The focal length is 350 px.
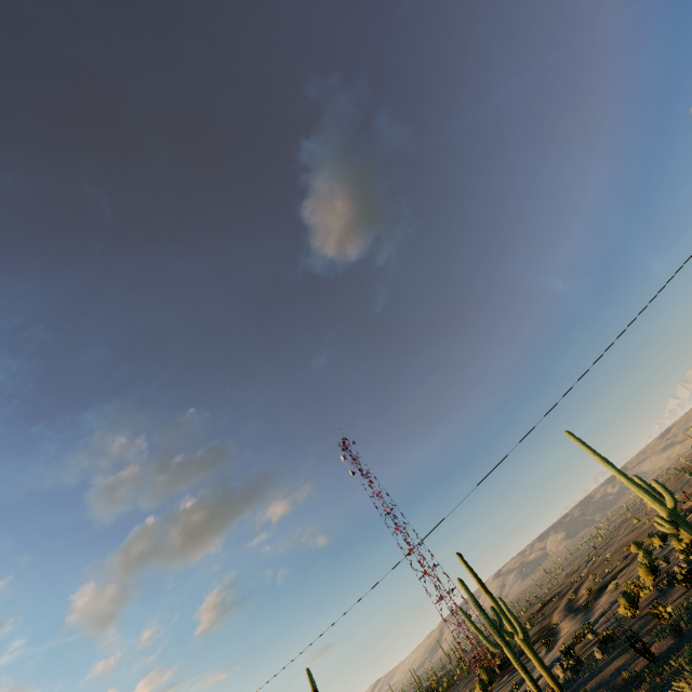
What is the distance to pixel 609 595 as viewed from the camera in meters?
50.3

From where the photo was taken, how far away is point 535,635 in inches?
2751

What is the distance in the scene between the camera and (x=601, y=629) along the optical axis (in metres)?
32.7

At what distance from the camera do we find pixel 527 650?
24.2 metres

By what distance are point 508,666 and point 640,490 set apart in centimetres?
6376

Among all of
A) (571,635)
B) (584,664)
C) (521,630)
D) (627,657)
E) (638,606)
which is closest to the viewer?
(627,657)

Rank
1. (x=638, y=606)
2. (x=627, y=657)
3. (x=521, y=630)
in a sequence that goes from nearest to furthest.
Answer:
(x=627, y=657) < (x=521, y=630) < (x=638, y=606)

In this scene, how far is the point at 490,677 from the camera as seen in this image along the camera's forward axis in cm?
5538

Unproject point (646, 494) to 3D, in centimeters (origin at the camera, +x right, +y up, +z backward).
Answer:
(1802, -893, -2078)

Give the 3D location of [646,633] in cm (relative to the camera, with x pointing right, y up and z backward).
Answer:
(2001, -1915, -2308)

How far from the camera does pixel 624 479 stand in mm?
21609

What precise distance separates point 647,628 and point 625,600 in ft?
22.2

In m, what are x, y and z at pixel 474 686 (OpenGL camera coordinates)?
(26.25, -69.66, -70.88)

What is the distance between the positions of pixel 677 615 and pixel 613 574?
59.7m

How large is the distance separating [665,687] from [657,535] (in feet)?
177

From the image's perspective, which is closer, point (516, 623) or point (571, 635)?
point (516, 623)

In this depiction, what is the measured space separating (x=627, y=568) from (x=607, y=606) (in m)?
23.0

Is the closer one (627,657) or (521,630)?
(627,657)

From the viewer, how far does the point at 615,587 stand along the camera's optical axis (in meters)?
50.5

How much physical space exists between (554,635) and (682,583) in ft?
144

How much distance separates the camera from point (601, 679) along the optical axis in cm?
2127

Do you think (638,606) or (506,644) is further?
(638,606)

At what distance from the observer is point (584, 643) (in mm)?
32938
